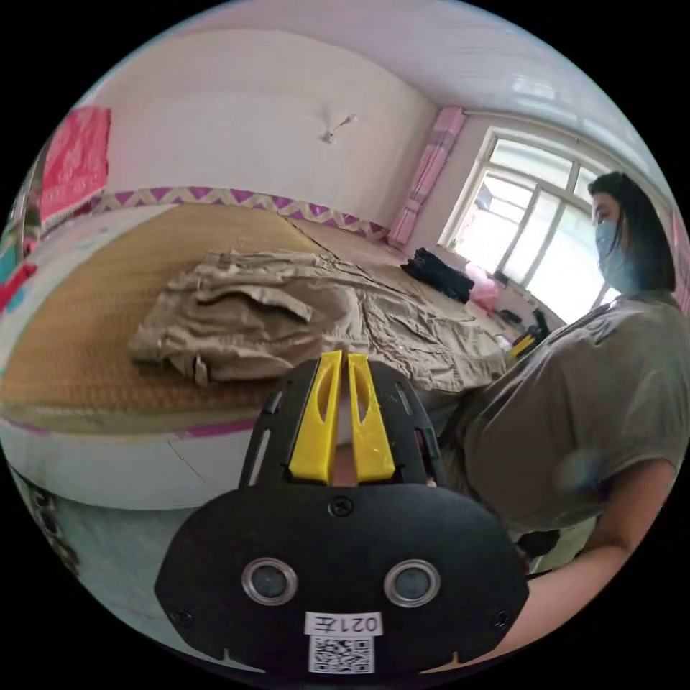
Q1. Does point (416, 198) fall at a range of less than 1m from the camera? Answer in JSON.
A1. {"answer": false}

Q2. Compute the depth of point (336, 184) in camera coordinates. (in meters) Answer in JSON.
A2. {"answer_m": 2.35}

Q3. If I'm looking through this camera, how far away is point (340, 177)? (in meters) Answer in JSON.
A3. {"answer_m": 2.29}

